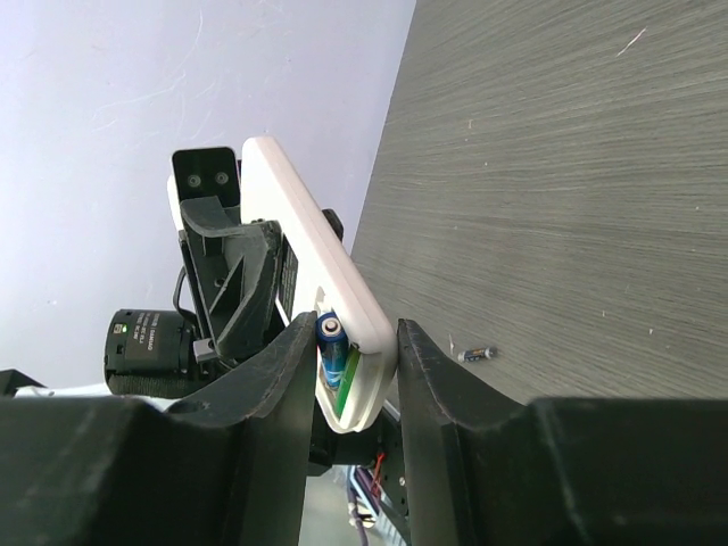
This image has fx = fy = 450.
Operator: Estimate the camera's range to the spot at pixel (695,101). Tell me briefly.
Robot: Close to 274 millimetres.
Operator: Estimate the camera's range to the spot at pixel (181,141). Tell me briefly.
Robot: Close to 656 millimetres.
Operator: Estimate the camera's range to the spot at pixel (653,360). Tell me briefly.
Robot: Close to 266 millimetres.
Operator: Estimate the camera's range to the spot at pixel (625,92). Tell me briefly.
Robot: Close to 321 millimetres.
